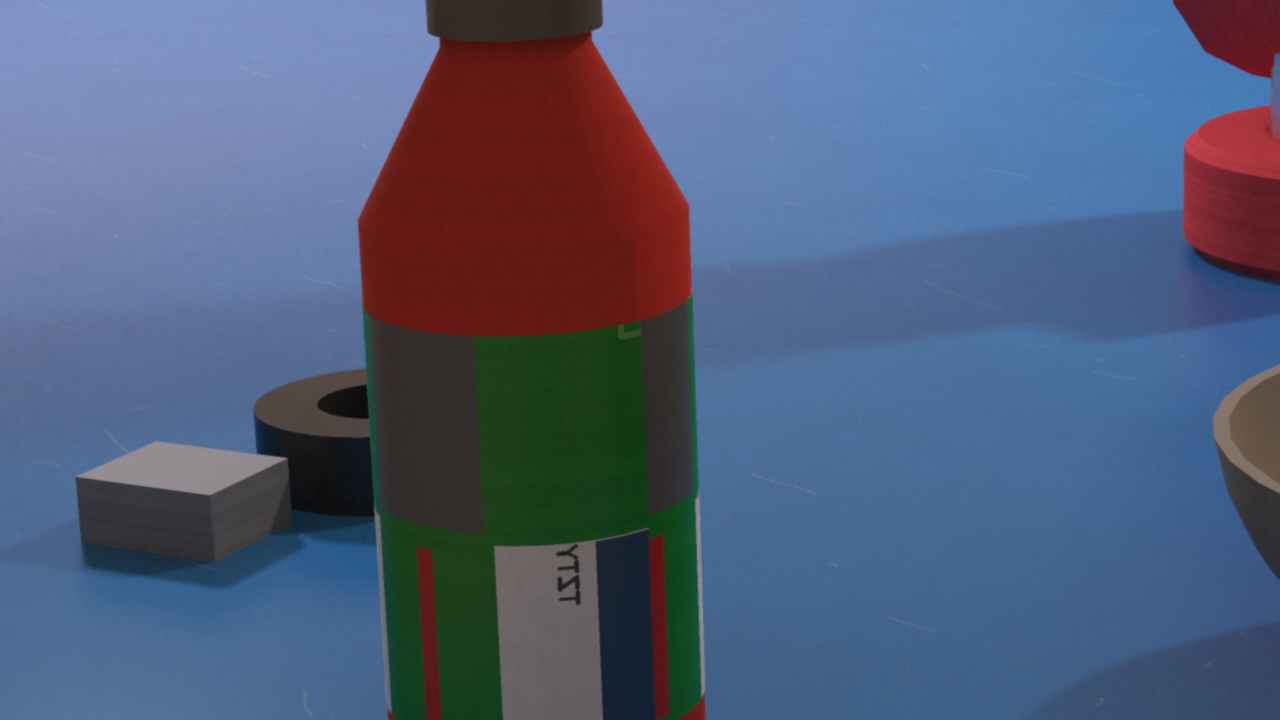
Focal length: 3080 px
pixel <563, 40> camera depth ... 0.515 metres.
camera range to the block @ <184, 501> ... 0.680 metres.
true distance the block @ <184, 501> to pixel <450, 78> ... 0.194 metres.
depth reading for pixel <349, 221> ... 1.021 metres.
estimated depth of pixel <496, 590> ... 0.521 metres.
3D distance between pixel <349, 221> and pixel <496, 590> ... 0.512 metres.
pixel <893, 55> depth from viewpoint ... 1.304 metres.
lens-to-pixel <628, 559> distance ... 0.524 metres.
